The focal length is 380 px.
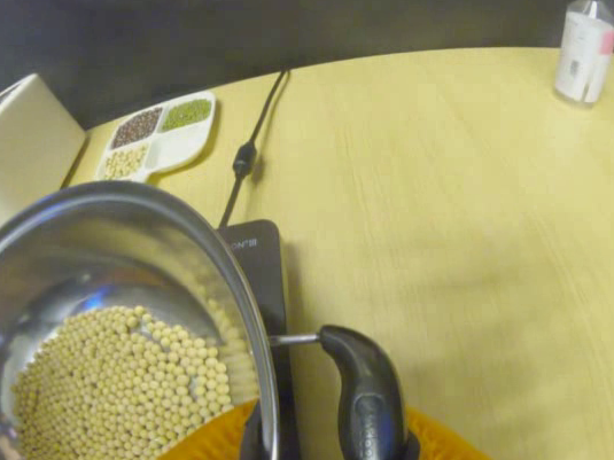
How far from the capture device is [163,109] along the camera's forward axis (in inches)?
18.47

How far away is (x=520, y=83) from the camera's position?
388 mm

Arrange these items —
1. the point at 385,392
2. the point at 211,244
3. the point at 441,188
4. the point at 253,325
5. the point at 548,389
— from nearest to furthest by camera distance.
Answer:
the point at 385,392, the point at 253,325, the point at 211,244, the point at 548,389, the point at 441,188

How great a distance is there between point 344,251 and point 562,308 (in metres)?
0.180

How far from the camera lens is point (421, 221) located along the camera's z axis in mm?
295

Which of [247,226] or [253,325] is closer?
[253,325]

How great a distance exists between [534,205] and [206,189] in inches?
12.43

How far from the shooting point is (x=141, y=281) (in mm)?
221

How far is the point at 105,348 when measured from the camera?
214 mm

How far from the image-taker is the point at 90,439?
172mm

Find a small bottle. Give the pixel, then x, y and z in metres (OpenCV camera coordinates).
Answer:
(585,57), at (0.304, -0.224, 0.278)

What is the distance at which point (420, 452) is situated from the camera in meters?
0.091

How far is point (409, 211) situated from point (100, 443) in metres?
0.307

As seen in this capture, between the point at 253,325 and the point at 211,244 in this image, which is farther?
the point at 211,244

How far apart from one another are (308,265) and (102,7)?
1.494 feet

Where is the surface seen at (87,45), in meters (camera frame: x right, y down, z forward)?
(-0.305, -0.296, 0.386)

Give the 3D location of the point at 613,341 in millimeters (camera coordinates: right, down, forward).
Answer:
(226, 90, 191)

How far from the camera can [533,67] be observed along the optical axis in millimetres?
408
